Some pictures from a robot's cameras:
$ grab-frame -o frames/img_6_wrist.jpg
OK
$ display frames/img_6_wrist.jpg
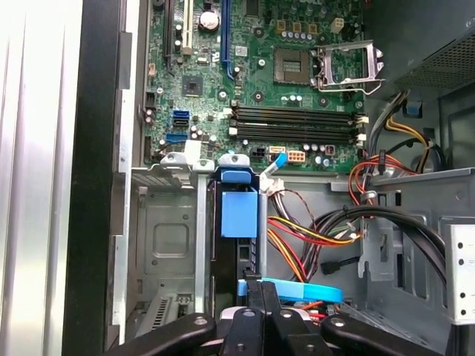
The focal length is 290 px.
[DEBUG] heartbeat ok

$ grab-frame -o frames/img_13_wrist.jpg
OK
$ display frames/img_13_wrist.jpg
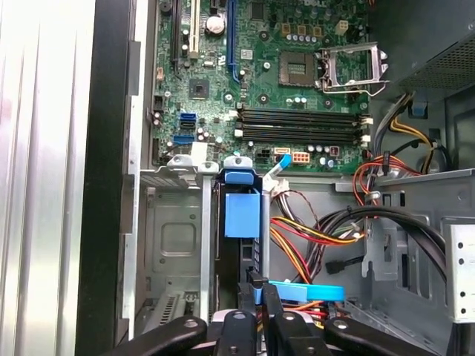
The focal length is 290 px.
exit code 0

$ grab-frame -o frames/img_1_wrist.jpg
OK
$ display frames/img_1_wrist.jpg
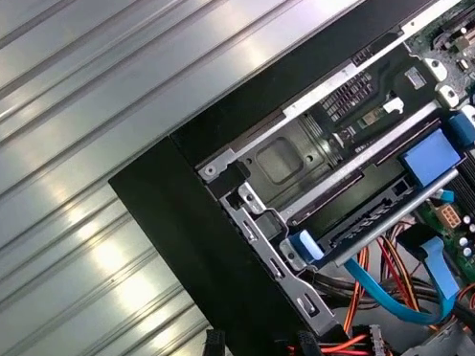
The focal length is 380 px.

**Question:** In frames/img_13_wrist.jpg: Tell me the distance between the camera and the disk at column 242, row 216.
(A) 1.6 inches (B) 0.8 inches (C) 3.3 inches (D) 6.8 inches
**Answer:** (D)

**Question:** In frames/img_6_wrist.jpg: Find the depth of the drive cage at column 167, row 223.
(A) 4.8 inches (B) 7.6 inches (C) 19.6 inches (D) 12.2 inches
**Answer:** (D)

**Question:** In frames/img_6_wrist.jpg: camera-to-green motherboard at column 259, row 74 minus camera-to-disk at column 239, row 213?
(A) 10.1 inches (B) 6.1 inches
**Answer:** (B)

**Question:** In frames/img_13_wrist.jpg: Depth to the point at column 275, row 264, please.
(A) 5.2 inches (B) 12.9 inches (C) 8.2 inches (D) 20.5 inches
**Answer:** (B)

